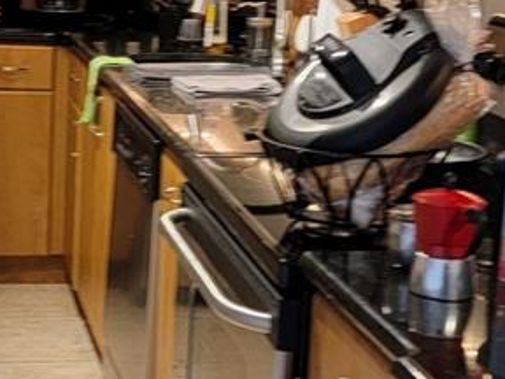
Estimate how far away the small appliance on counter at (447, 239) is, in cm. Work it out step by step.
Opposite edges: (451, 188), (441, 302)
Real size: about 13.4 cm
Size in pixels = sqrt((451 - 441)^2 + (302 - 188)^2) = 114 px
Focal length: about 1490 px
Depth = focal length * real size / size in pixels = 1490 * 13.4 / 114 = 175.1 cm
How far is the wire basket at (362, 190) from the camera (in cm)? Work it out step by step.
Opposite edges: (271, 164), (435, 157)
Real size: about 22.8 cm
Size in pixels = sqrt((435 - 271)^2 + (164 - 157)^2) = 164 px
Depth = focal length * real size / size in pixels = 1490 * 22.8 / 164 = 207.1 cm
